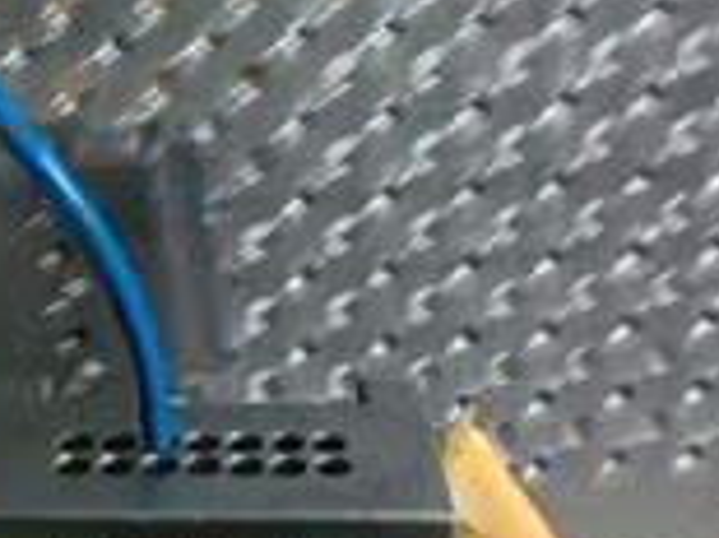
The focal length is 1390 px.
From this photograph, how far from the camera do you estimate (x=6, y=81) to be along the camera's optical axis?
0.298m

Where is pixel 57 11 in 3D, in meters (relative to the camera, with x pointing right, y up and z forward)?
(-0.064, 0.055, 0.294)

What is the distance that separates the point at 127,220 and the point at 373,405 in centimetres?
19.1

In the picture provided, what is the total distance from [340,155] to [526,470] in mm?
103

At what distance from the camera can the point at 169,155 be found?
1.027ft

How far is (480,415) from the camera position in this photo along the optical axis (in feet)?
1.184

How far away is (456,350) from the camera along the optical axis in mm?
351

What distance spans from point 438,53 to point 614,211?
60mm

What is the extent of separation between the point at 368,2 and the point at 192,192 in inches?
2.29

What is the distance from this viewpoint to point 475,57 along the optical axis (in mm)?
317

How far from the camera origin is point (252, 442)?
0.433ft

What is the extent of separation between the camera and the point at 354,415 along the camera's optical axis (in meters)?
0.135

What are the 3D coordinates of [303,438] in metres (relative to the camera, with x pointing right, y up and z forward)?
(-0.005, -0.016, 0.132)

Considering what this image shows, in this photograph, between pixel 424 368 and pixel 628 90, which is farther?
pixel 424 368

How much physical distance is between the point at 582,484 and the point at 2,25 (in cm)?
19.2

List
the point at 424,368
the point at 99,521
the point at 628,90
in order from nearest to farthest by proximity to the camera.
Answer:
the point at 99,521, the point at 628,90, the point at 424,368

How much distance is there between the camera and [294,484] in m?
0.125

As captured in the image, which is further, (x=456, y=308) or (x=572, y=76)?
(x=456, y=308)

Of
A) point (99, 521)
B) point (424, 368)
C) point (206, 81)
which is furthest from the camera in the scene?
point (424, 368)

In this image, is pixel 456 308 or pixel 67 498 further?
pixel 456 308

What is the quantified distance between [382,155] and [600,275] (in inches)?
2.56

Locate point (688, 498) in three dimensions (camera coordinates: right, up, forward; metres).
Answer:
(0.086, -0.061, 0.385)

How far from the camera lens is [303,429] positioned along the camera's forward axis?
133 millimetres
